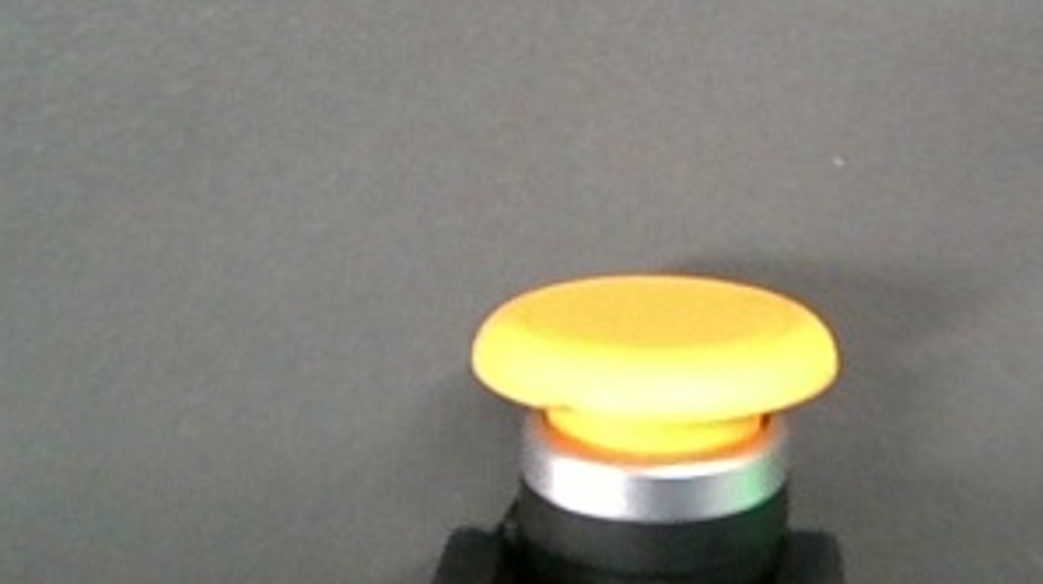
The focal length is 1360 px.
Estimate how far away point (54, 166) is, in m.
0.18
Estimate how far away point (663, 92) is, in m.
0.18
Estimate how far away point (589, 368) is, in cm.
13.8
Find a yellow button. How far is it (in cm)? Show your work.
Position in the image: (642, 365)
Opposite edges: (474, 367), (834, 367)
Apparent span = 834 − 474 = 360 px
Actual span ≈ 3.9 cm
Distance from the camera = focal length × actual span ÷ apparent span = 1360 × 3.9 ÷ 360 = 14.7 cm
